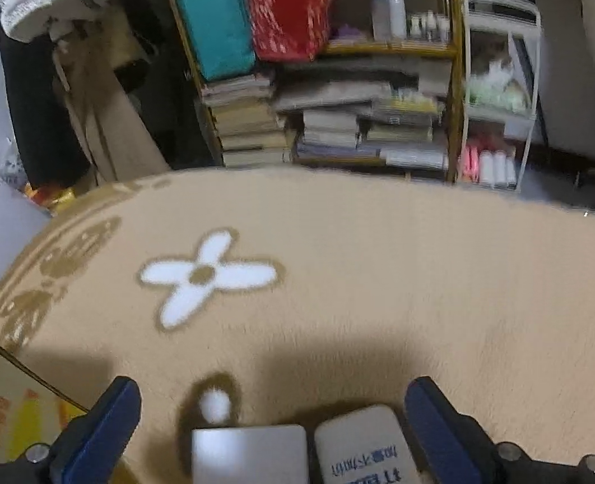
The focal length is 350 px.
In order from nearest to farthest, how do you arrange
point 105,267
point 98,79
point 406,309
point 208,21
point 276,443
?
point 276,443
point 406,309
point 105,267
point 208,21
point 98,79

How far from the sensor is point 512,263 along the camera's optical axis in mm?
215

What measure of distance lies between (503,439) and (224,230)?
24.9 centimetres

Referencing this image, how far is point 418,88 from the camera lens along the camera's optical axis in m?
0.84

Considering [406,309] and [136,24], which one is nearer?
[406,309]

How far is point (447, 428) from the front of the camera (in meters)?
0.08

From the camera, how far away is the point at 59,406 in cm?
12.8

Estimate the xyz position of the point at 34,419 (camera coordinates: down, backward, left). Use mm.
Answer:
(78, -109, 121)

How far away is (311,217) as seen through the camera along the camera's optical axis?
0.28 meters

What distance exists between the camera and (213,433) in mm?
135

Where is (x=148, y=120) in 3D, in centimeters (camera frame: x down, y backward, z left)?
(-37.1, -91.2, 43.0)

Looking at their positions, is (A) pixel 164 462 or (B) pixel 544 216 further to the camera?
(B) pixel 544 216

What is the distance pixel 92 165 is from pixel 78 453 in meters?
1.02

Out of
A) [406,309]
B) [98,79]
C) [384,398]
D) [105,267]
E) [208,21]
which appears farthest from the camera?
[98,79]

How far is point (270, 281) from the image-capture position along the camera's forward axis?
0.751 feet

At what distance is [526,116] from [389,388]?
0.83 metres

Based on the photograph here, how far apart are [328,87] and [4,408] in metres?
0.94

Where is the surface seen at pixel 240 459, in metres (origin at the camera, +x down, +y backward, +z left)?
(0.093, -0.126, 0.024)

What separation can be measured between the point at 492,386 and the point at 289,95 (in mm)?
881

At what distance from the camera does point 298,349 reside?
0.19 m

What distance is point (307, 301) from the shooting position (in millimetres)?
212

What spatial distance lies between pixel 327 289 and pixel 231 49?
29.69 inches

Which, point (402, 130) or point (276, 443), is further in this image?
point (402, 130)
